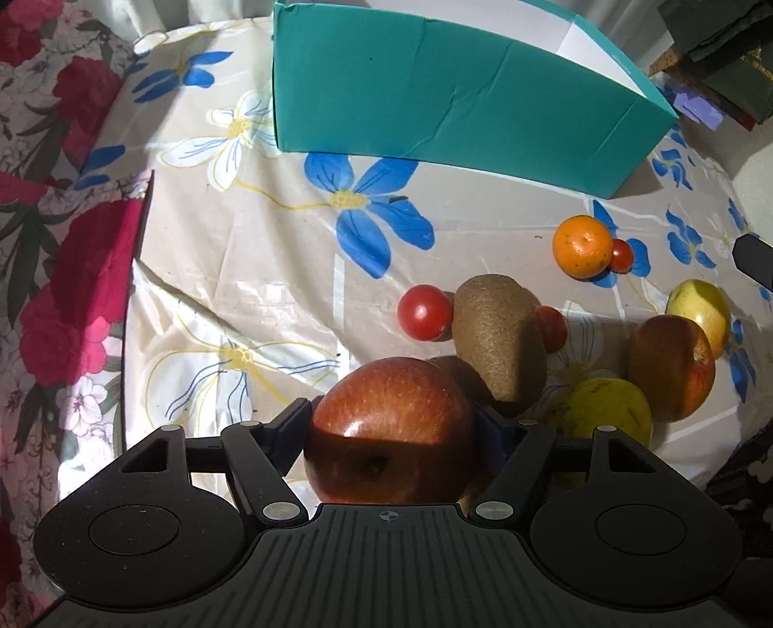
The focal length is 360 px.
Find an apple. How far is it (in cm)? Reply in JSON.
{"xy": [390, 435], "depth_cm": 10.6}
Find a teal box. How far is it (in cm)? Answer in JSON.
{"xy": [516, 88], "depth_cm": 17.4}
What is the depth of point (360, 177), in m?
0.223
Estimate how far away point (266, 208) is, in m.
0.197
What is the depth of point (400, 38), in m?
0.146
